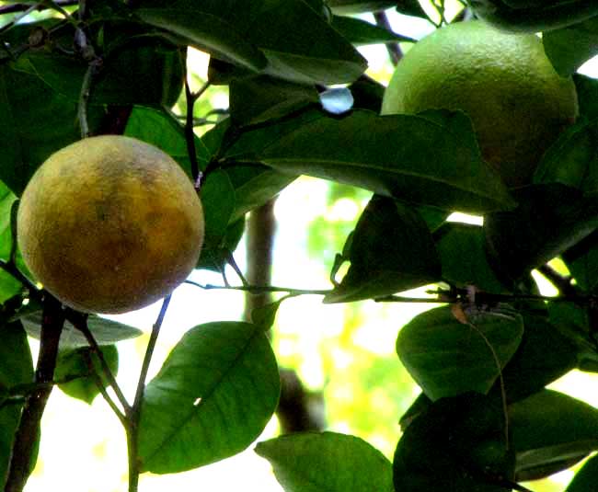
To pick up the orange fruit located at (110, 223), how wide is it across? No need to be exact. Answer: 7 centimetres
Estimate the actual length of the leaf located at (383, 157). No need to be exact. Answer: 11 centimetres
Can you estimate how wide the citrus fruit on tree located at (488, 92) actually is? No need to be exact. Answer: 8 centimetres
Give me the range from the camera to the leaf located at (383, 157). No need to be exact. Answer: 69 centimetres
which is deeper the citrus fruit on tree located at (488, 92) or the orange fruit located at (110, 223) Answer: the citrus fruit on tree
